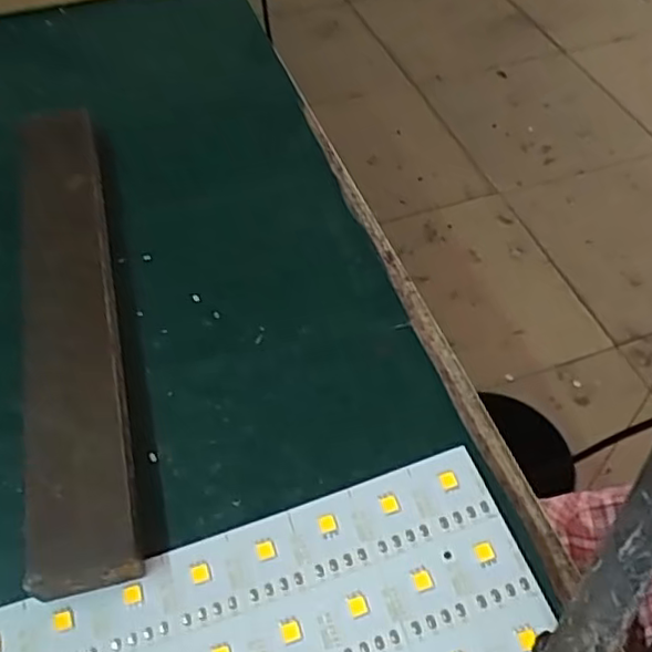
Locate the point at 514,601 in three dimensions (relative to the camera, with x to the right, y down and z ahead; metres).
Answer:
(0.051, 0.075, 0.195)

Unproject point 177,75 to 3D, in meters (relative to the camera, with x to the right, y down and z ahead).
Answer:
(-0.072, -0.121, 0.348)

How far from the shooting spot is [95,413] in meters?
0.222

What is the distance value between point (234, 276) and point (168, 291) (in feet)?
0.084

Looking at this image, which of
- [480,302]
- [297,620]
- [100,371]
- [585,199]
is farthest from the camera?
[585,199]

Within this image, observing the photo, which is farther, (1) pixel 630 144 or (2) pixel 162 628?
(1) pixel 630 144

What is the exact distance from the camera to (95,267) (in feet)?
0.853

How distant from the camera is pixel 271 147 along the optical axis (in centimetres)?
31.7

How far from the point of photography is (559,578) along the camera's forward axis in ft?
0.731

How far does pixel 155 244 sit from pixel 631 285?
4.089 feet

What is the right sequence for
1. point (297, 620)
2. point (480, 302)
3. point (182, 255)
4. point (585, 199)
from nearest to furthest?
1. point (297, 620)
2. point (182, 255)
3. point (480, 302)
4. point (585, 199)

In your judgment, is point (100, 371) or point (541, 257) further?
point (541, 257)

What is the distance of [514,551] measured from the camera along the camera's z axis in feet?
0.665

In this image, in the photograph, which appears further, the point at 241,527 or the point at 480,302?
the point at 480,302

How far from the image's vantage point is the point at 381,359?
25.1cm

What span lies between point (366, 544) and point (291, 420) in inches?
1.95

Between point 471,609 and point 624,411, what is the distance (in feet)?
3.582

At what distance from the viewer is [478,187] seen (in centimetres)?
152.5

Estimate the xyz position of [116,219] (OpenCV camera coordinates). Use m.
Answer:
(-0.083, -0.042, 0.285)

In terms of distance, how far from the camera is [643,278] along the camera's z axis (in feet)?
4.516

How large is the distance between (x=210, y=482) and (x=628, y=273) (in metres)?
1.317

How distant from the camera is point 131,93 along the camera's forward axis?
34.2 centimetres

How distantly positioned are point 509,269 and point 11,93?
3.827ft
